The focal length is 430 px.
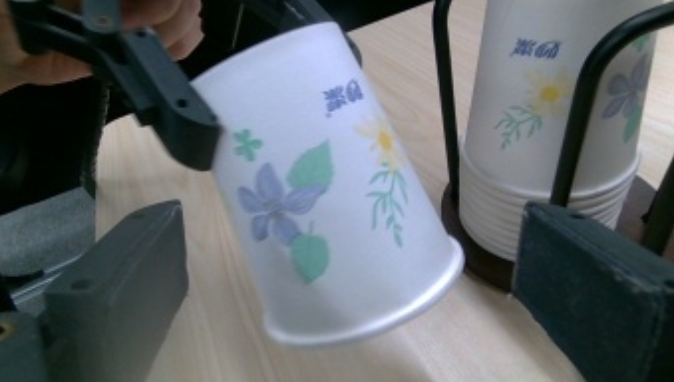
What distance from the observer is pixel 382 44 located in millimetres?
456

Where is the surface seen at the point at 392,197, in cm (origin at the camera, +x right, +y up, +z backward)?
(1.6, -0.2, -12.7)

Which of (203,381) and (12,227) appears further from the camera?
(12,227)

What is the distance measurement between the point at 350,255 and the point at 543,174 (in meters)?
0.10

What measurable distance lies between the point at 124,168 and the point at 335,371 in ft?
0.88

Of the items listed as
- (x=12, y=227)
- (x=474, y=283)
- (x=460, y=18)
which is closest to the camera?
(x=474, y=283)

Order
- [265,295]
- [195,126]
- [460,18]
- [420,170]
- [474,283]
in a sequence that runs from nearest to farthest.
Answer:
[195,126], [265,295], [474,283], [420,170], [460,18]

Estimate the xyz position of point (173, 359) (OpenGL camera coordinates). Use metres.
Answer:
(-0.083, -0.085, -0.213)

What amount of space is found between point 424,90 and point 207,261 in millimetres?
226

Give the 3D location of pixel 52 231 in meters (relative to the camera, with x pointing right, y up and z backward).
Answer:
(-0.993, -0.142, -1.442)

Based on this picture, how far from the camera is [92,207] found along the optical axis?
1507 mm

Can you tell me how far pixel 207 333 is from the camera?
0.22m

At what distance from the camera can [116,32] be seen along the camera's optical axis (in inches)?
4.72

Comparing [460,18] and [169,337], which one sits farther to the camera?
[460,18]

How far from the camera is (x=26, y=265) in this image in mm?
1330

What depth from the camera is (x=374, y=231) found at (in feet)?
0.41

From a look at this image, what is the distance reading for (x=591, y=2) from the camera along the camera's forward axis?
13.8 centimetres

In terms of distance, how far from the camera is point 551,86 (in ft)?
0.51

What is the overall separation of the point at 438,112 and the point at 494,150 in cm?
16.5

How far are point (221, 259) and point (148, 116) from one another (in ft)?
0.51

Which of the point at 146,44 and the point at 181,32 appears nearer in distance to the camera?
the point at 146,44

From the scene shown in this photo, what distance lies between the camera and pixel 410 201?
132mm

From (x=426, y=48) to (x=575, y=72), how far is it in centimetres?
29.5
